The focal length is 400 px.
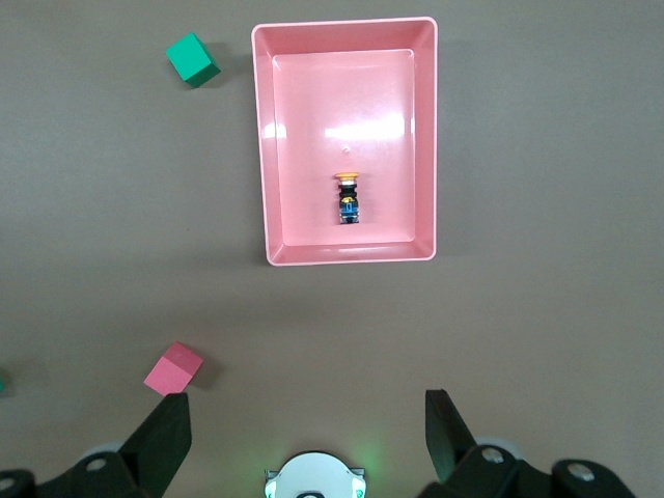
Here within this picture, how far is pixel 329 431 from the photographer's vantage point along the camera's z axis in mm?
734

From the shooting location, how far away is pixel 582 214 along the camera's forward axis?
65.0cm

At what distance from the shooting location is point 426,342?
2.287 ft

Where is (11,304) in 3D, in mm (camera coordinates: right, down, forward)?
(-558, 93, 688)

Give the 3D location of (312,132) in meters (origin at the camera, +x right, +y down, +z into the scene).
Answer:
(-0.034, -0.186, 0.629)

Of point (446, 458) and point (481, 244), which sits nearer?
point (446, 458)

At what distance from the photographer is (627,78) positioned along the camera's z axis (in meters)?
0.608

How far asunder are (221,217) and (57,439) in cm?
53.2

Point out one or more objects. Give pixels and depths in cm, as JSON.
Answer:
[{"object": "tray", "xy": [266, 135], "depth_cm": 58.1}]

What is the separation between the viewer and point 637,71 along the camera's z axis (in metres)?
0.605

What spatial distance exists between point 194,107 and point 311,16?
0.739 feet

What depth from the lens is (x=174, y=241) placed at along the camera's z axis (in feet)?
2.180

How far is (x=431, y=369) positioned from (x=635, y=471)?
44.3 cm

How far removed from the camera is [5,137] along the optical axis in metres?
0.631

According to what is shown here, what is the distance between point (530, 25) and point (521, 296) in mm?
423

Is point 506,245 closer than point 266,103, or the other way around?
point 266,103

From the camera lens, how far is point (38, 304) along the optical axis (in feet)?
2.256

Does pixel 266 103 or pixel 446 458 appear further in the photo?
pixel 266 103
